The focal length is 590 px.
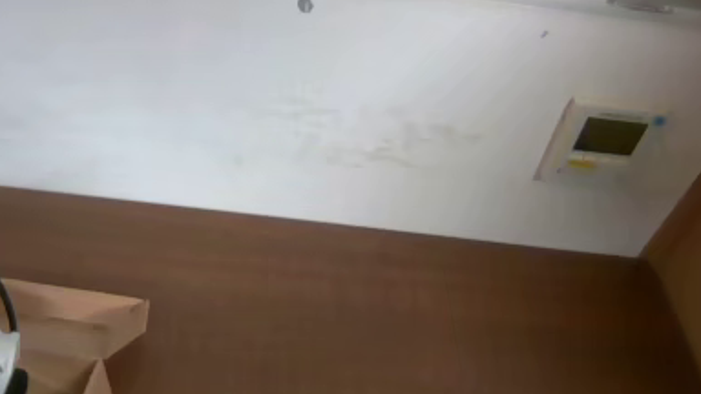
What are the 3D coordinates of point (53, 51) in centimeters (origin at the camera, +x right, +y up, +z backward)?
(-36.6, 17.9, -72.2)

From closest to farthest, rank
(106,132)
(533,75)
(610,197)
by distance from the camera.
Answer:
(533,75)
(106,132)
(610,197)

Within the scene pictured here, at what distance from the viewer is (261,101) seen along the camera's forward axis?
0.765 meters

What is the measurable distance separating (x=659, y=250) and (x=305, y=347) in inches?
22.33

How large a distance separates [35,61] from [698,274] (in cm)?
92.4

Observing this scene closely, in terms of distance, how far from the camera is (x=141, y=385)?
2.142 feet

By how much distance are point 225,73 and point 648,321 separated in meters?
0.675

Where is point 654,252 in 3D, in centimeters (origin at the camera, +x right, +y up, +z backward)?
(46.5, -8.7, -92.6)

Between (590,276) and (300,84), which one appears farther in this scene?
(590,276)

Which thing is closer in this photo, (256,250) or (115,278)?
(115,278)

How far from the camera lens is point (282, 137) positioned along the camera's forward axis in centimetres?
80.3

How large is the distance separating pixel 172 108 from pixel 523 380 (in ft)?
1.865

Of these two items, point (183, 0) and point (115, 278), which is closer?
point (183, 0)

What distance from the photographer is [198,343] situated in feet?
2.318

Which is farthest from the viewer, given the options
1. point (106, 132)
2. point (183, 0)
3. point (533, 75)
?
point (106, 132)

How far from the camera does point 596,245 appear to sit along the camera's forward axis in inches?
36.47

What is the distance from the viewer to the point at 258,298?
77.4cm

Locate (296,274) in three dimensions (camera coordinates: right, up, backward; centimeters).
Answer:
(-7.6, -10.8, -81.5)

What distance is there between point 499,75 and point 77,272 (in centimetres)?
59.4

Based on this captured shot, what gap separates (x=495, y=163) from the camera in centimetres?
82.7

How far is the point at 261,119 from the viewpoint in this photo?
78.3 centimetres

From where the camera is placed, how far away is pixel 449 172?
83.8cm

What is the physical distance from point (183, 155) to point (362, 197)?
10.28 inches
